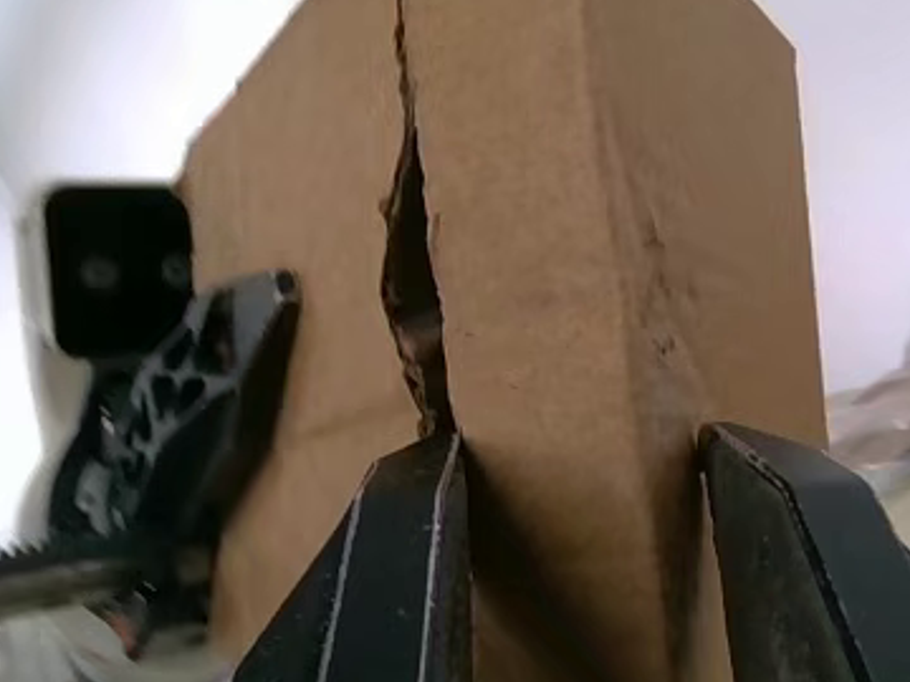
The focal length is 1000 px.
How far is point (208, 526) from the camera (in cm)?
17.3
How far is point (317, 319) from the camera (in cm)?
13.4
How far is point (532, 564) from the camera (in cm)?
9.8
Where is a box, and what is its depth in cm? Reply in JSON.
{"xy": [511, 145], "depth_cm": 9.6}
